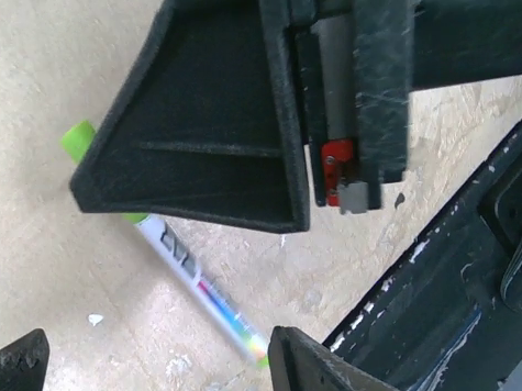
The left-right offset of the green-ended marker with respect to the end effector is 0.4 inches right.
Counting only the direction the gripper points, the green-ended marker is ahead of the jaw tips by 2.3 inches.
